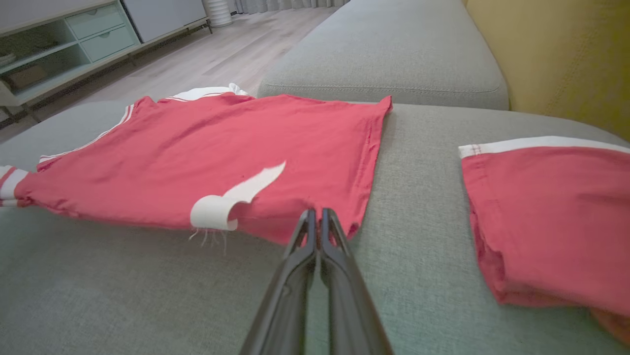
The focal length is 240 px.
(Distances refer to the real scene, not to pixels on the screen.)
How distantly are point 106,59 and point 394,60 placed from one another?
7.217 ft

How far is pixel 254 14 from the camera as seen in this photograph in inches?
125.10

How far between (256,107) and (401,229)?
272mm

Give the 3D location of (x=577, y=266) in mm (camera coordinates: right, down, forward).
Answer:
(143, 38, 125)

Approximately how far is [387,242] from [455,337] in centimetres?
7.2

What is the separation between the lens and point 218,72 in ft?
5.477

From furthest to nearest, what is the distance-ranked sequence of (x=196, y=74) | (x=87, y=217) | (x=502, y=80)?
(x=196, y=74)
(x=502, y=80)
(x=87, y=217)

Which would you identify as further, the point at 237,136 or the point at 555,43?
the point at 555,43

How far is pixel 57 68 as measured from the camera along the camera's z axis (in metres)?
1.542

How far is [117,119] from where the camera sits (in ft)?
1.330

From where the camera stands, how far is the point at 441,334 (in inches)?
5.64

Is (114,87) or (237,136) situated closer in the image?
(237,136)

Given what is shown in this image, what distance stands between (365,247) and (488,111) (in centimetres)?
29.8

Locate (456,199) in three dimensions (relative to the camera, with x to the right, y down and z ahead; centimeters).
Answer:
(12.1, 0.2, 20.8)

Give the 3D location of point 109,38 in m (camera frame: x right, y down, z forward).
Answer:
(-1.522, -1.169, 1.703)

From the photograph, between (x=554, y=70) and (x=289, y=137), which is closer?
(x=289, y=137)

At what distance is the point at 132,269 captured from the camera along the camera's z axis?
19.4 centimetres

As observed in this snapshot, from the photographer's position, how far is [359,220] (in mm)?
188

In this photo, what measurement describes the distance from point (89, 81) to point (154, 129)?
2.408m

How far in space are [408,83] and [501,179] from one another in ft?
1.139

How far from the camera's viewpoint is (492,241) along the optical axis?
0.150 meters

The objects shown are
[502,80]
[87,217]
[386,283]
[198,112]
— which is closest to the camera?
[386,283]

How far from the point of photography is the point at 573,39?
0.331 m
